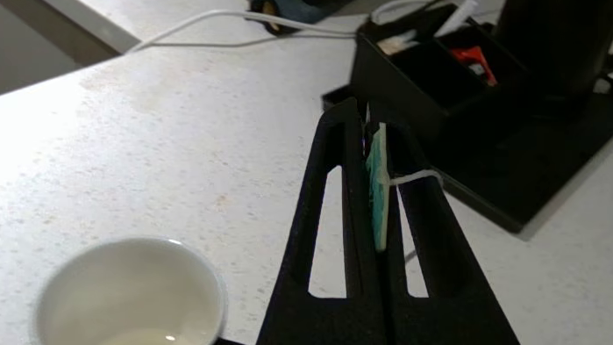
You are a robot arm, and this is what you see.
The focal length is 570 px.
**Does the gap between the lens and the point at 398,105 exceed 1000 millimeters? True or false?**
False.

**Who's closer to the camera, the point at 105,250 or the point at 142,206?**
The point at 105,250.

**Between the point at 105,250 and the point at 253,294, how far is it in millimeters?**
Approx. 139 millimeters.

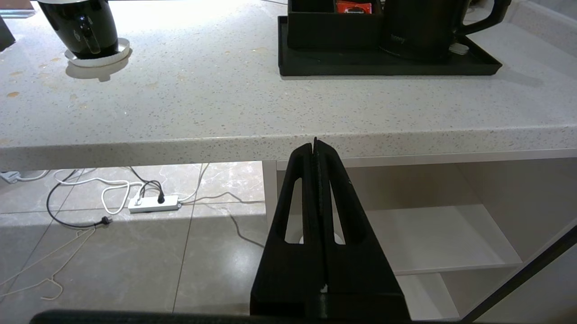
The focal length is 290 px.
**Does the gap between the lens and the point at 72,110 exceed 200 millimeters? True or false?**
True.

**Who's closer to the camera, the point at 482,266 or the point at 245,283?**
The point at 482,266.

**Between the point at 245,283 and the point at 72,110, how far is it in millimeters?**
Approx. 888 millimeters.

